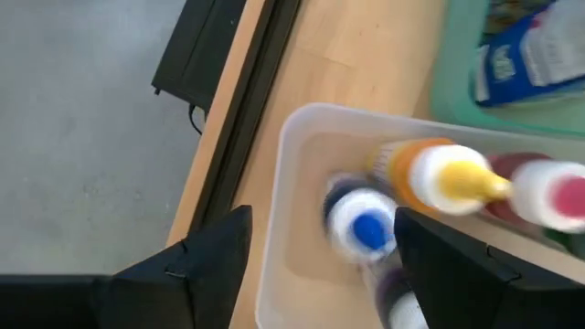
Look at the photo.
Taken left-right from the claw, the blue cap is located 0.7 inches to the right.
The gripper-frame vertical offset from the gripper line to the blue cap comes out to 0.2 inches down.
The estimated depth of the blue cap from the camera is 4.3 inches.
